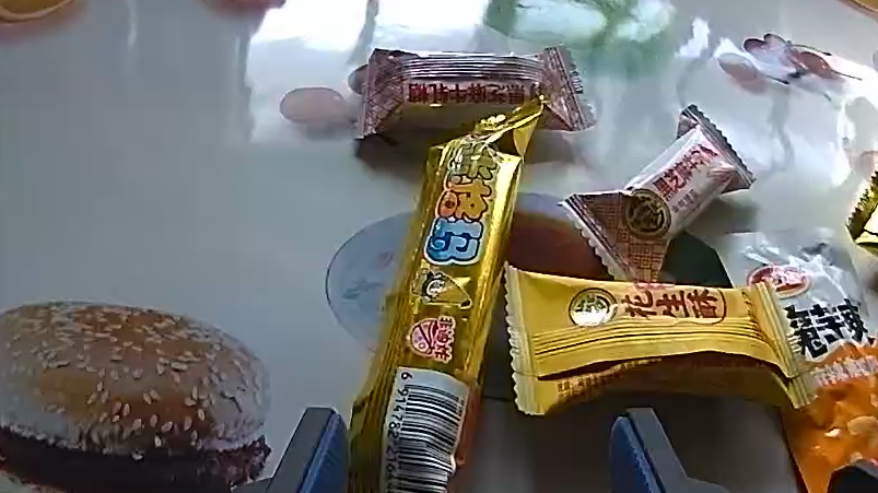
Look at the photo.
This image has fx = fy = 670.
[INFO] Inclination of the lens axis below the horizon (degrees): 54
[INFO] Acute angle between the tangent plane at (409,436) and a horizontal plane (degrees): 17
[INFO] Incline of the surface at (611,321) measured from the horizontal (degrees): 19
